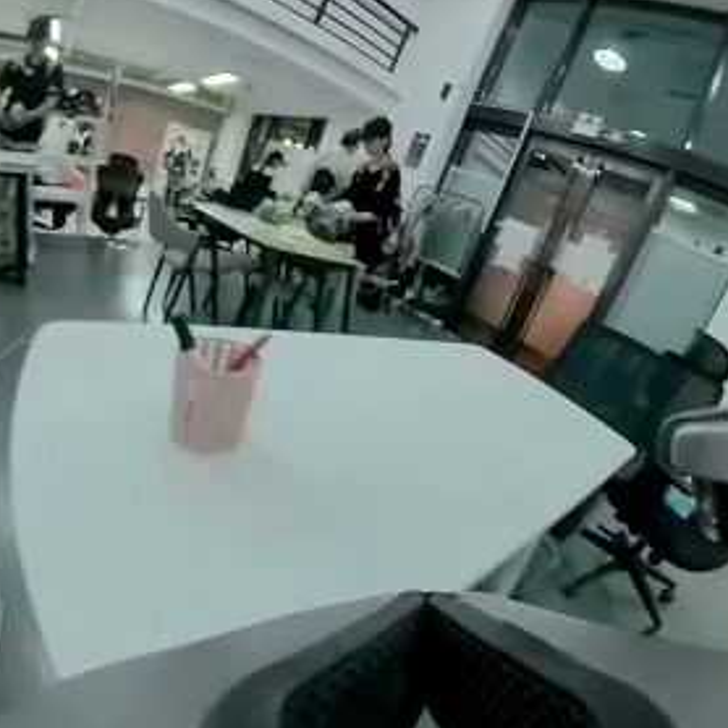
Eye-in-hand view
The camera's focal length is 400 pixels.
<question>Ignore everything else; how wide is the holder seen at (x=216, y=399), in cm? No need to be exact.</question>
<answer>8 centimetres</answer>
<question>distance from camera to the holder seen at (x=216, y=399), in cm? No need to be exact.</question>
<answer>37 centimetres</answer>
